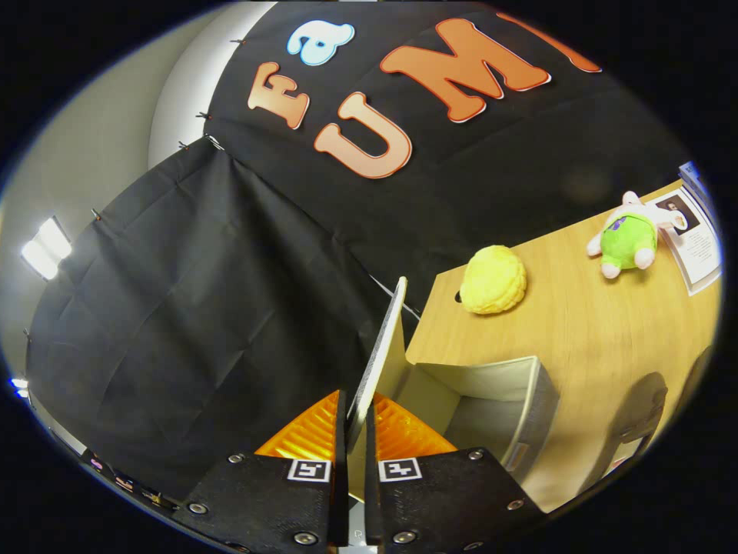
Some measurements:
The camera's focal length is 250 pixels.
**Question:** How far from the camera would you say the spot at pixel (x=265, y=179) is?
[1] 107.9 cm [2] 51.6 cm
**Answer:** [1]

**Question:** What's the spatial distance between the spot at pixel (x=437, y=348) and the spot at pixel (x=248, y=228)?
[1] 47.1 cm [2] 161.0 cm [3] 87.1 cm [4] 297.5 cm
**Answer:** [3]

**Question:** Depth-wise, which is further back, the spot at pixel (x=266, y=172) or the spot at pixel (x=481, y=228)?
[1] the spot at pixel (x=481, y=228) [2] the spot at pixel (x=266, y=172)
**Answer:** [2]

